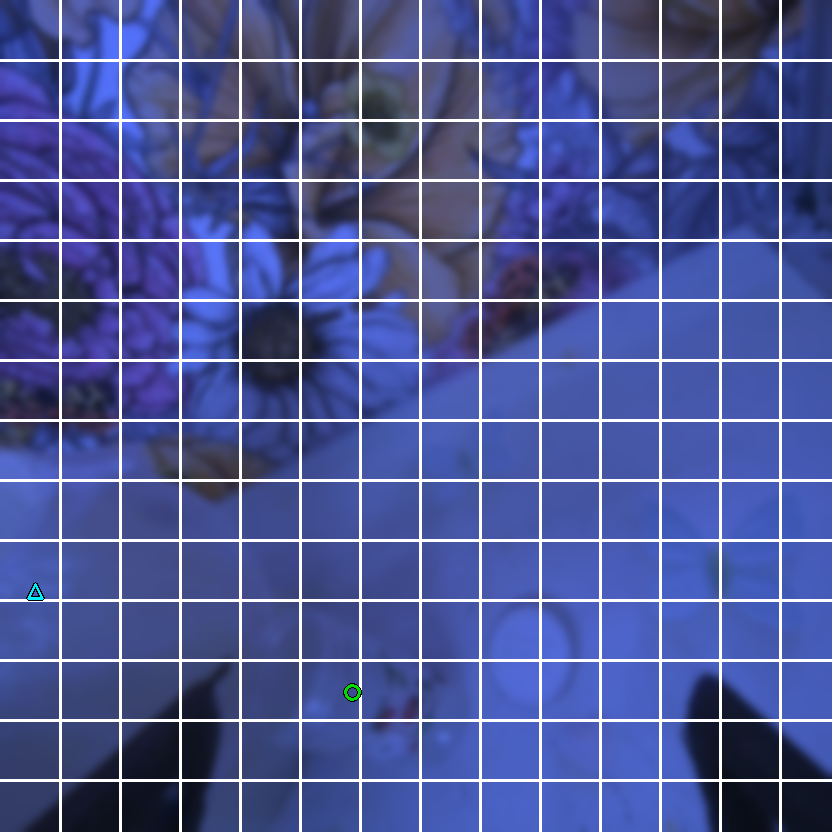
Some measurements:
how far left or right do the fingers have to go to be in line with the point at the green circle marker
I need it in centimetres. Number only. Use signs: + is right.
-5.3

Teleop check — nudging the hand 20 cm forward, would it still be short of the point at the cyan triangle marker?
No

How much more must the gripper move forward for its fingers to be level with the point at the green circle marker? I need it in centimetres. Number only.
10.2

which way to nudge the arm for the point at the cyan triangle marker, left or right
left

